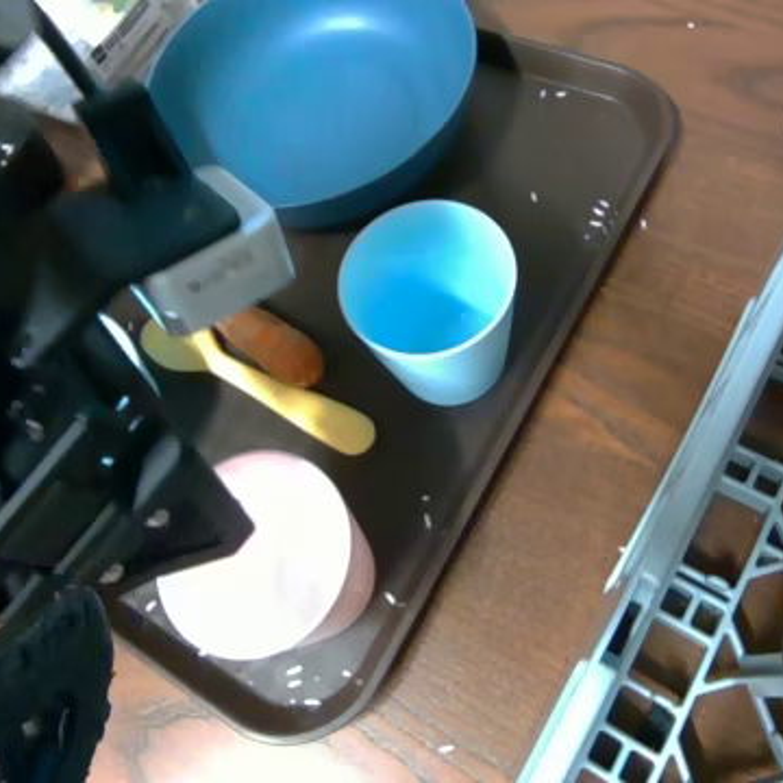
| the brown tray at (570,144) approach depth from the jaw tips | 36.5 cm. |
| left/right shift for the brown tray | Right 7.7 cm. |
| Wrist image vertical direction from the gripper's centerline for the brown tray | Up. |
